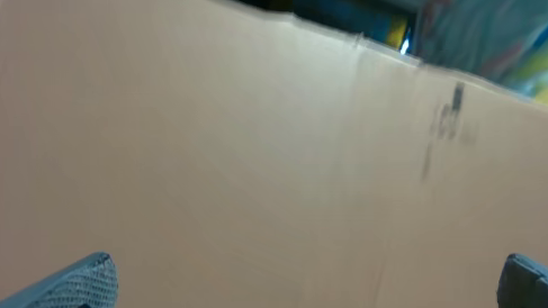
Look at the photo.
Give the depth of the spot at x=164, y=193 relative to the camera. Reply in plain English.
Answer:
The distance from the camera to the spot at x=164, y=193 is 65.6 cm.
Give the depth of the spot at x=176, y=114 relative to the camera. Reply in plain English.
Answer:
The distance from the camera to the spot at x=176, y=114 is 68.0 cm.
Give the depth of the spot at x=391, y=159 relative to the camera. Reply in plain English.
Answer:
The distance from the camera to the spot at x=391, y=159 is 72.0 cm.
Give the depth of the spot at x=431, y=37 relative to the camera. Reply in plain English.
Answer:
The distance from the camera to the spot at x=431, y=37 is 240.2 cm.
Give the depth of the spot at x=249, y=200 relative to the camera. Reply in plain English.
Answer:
The distance from the camera to the spot at x=249, y=200 is 67.1 cm.
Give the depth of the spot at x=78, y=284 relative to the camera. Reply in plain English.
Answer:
The distance from the camera to the spot at x=78, y=284 is 7.9 cm.
